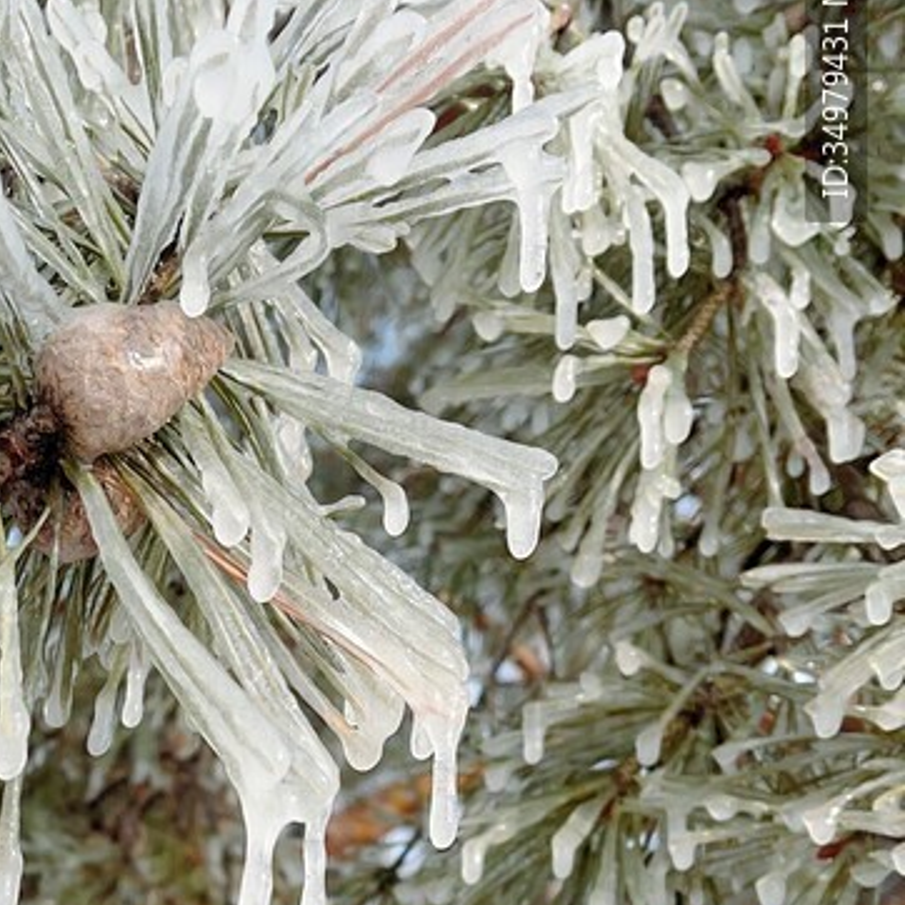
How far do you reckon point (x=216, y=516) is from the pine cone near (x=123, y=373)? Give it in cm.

2.0 cm.

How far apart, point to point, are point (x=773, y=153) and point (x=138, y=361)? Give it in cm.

19.0 cm.

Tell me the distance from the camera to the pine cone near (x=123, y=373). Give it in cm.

30.1 cm.

